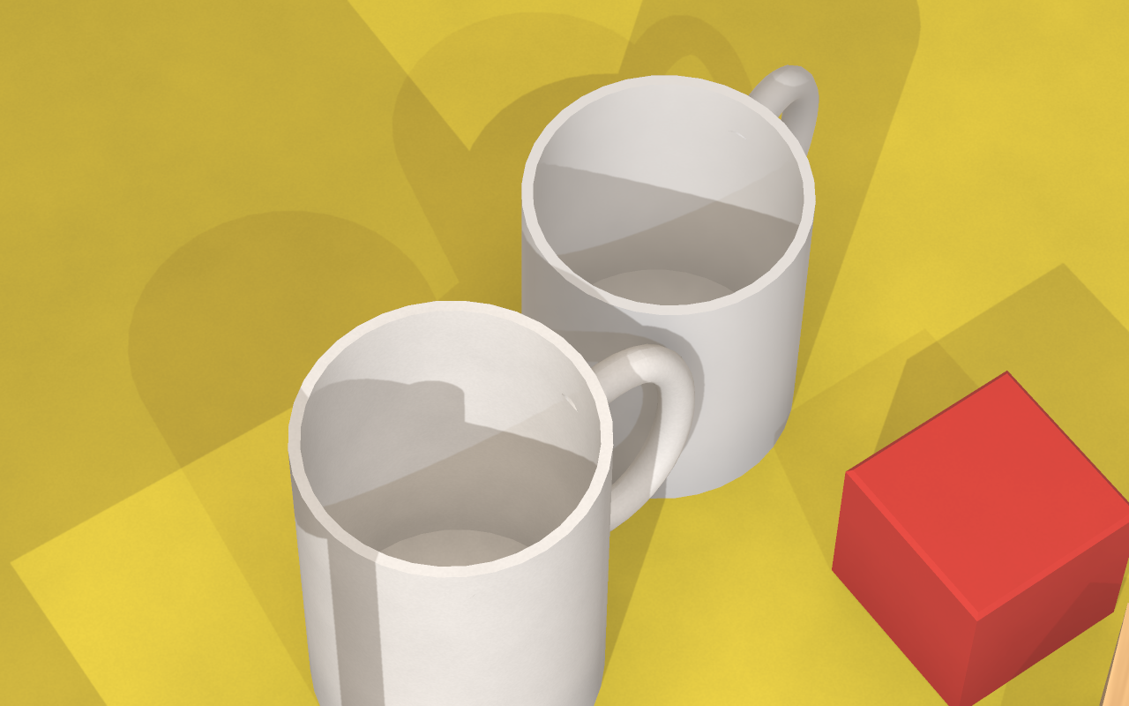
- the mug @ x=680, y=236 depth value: 1048 millimeters
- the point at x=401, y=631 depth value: 910 millimeters
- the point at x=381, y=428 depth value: 961 millimeters
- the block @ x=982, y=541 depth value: 957 millimeters
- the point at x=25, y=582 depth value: 1010 millimeters
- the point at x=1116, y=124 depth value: 1098 millimeters
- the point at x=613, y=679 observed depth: 996 millimeters
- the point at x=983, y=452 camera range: 972 millimeters
